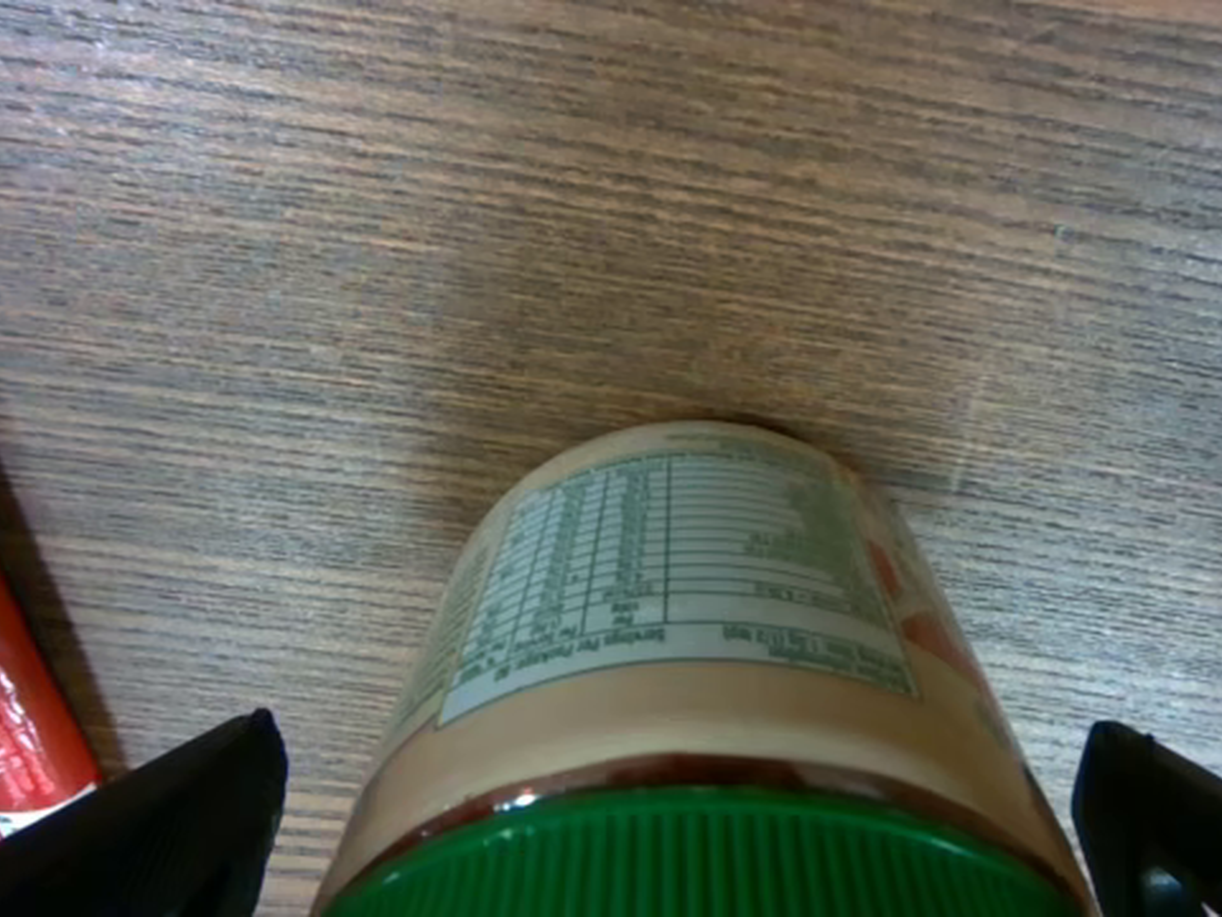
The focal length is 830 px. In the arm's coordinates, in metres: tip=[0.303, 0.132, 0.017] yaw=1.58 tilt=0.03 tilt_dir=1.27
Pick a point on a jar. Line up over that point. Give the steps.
Jar: at (701, 737)
Going straight down, the gripper lands at: (674, 611)
Offset right in the image ≈ 0.001 m
Offset up in the image ≈ 0.028 m, ignoring height (the point only appears below the landing spot because of the viewpoint)
Image right, in the arm's axes = (cos(yaw), sin(yaw)) = (cos(1.58), sin(1.58)) = (-0.009, 1.000)
Image up, in the arm's axes = (-sin(yaw), cos(yaw)) = (-1.000, -0.009)
Move = offset right · image right + offset up · image up = 0.001 · (-0.009, 1.000) + 0.028 · (-1.000, -0.009) = (-0.028, 0.001) m
Goal = tip + move = (0.303, 0.132) + (-0.028, 0.001) = (0.275, 0.133) m
Length of the move = √((-0.028)² + 0.001²) = 0.028 m
Lined up before the move (within 0.02 m)? 0.028 ≥ 0.02, so no
